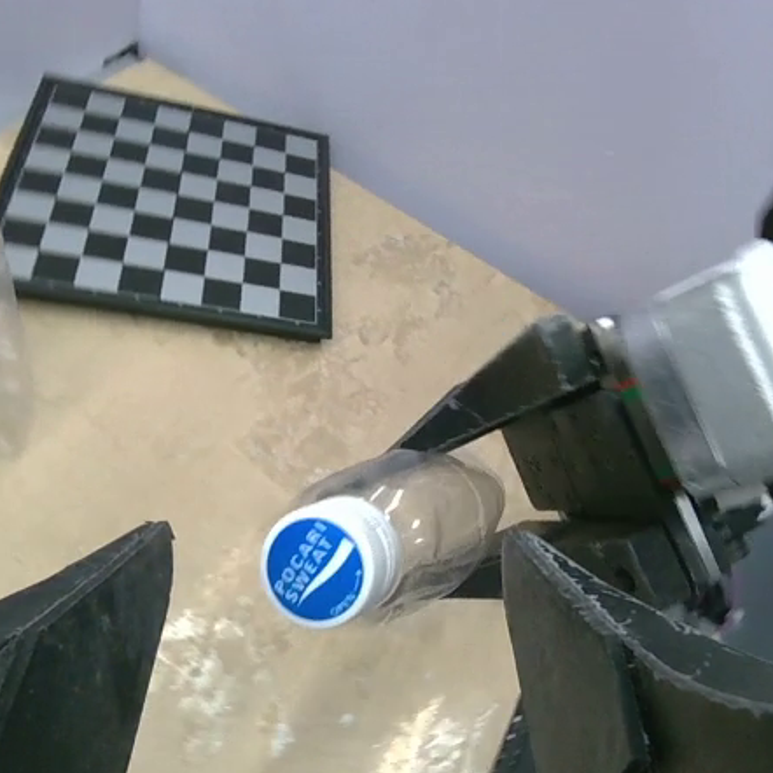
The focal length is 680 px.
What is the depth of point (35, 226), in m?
0.609
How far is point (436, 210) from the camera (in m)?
0.804
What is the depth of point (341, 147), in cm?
81.3
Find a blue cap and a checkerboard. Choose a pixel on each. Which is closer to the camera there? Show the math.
Blue cap: at (329, 564), depth ≈ 16.1 cm
Checkerboard: at (172, 200), depth ≈ 67.5 cm
Compare the depths: 16.1 < 67.5
Closer: blue cap
